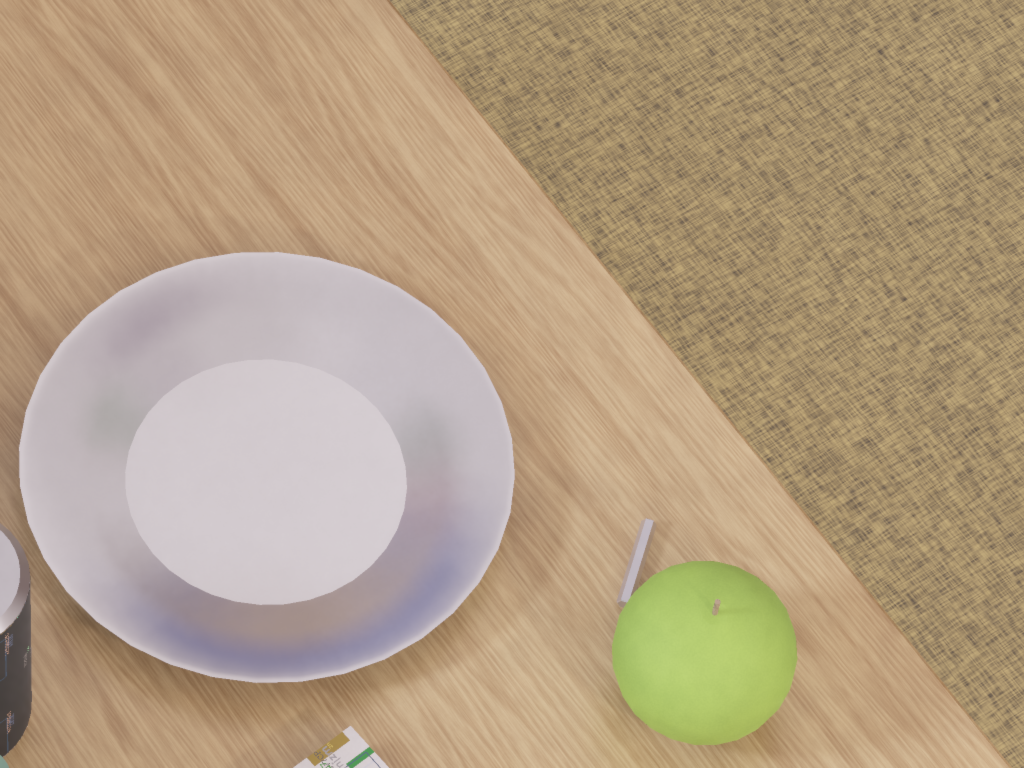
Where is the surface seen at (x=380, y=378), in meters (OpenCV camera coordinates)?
(-0.059, -0.002, 2.083)

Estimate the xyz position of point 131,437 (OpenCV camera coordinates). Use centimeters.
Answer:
(-16.9, 2.4, 206.1)

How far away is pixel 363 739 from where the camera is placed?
6.560 feet

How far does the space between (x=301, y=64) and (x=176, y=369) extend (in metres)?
0.181

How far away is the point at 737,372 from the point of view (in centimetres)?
284.5

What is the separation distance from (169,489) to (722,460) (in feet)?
0.816

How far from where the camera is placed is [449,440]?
2065 millimetres

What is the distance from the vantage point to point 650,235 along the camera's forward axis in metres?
2.891

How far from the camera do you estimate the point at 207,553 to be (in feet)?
6.675

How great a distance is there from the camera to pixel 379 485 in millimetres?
2059

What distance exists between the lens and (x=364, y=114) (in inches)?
85.20

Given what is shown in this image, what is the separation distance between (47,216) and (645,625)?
357 mm

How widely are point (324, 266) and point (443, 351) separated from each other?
0.223 ft

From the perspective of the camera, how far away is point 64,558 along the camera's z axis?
2.011 m

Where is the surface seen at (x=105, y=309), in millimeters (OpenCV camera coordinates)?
(-182, -33, 2074)

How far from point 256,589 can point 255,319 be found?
0.134 m

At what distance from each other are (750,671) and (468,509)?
161mm

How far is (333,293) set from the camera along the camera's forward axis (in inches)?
82.42
